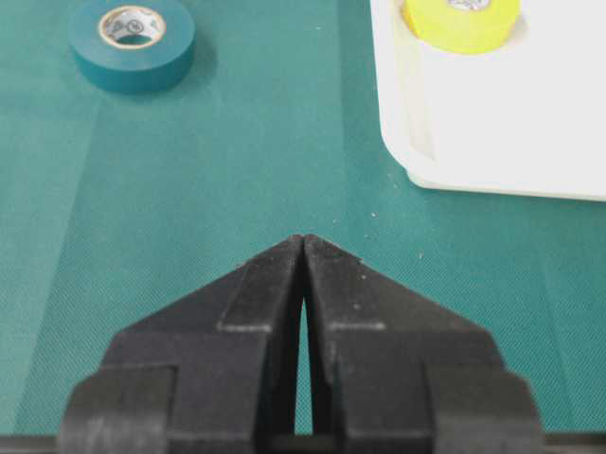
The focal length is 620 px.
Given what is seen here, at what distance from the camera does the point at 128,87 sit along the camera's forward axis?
0.337m

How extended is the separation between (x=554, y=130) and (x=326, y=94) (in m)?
0.135

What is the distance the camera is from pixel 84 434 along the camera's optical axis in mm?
66

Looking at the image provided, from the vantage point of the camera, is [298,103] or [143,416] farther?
[298,103]

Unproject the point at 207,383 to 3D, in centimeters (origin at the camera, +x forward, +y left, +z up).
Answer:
(7.1, 1.0, -1.7)

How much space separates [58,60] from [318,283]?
0.300 m

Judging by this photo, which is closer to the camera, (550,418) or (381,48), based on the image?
(550,418)

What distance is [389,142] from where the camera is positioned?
11.44 inches

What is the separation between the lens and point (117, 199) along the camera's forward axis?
1.004ft

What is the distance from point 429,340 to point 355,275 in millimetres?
34

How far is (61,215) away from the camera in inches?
11.74

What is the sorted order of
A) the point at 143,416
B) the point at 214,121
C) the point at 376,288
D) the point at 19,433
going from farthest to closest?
the point at 214,121, the point at 19,433, the point at 376,288, the point at 143,416

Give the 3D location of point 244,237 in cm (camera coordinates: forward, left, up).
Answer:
(30.2, 2.6, -0.1)

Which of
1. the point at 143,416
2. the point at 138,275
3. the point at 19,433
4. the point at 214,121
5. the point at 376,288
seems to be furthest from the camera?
the point at 214,121

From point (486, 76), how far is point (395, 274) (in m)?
0.156

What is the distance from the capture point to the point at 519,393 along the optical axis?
69mm

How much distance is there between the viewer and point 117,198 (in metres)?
0.306

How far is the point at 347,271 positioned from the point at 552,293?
221 millimetres

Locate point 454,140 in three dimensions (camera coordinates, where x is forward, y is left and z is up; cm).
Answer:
(34.7, -8.8, 5.4)

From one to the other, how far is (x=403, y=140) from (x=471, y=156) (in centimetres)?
7.0

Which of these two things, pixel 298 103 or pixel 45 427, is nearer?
pixel 45 427

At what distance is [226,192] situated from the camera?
314 millimetres

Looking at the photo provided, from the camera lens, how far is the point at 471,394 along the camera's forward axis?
69 mm
